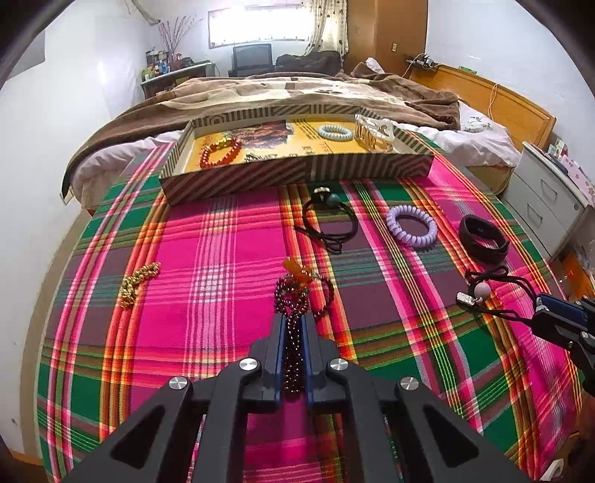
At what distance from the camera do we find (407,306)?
142mm

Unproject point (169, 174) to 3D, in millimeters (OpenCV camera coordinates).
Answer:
(-139, -95, 216)

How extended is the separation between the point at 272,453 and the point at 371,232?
0.177 metres

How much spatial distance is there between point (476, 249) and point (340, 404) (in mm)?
191

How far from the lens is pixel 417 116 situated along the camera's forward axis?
0.709 meters

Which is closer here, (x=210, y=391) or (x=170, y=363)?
(x=210, y=391)

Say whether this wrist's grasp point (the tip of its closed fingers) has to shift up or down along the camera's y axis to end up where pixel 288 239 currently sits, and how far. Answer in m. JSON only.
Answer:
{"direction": "up", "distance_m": 0.051}

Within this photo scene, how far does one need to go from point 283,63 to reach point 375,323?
255.3 cm

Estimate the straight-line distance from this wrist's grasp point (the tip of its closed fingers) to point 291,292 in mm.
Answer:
18

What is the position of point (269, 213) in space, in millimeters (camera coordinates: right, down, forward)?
(-22, -42, 201)

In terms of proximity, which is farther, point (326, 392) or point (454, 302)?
point (454, 302)

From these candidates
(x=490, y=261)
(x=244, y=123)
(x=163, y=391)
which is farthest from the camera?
(x=244, y=123)

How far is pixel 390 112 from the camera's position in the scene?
0.707 meters

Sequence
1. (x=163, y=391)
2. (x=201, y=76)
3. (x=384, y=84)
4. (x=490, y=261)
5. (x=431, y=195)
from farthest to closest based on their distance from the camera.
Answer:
(x=201, y=76)
(x=384, y=84)
(x=431, y=195)
(x=490, y=261)
(x=163, y=391)

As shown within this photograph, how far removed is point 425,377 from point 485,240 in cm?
17.6

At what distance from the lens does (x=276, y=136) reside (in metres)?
0.312

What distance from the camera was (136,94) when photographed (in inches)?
53.61

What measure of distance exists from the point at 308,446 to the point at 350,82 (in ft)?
6.524

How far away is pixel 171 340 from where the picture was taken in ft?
0.411

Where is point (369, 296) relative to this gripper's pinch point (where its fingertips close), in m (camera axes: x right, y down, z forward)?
(0.051, -0.010, 0.017)

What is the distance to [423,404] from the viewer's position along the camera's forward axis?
2.11 inches

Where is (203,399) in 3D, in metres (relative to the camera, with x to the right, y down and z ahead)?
(-0.031, 0.048, 0.063)

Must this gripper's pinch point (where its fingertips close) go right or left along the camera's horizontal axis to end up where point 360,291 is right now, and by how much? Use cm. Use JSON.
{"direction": "right", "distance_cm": 4.5}

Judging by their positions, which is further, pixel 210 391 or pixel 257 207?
pixel 257 207

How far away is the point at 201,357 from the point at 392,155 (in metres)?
0.261

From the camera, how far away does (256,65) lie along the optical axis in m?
1.788

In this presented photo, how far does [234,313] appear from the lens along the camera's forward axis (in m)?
0.140
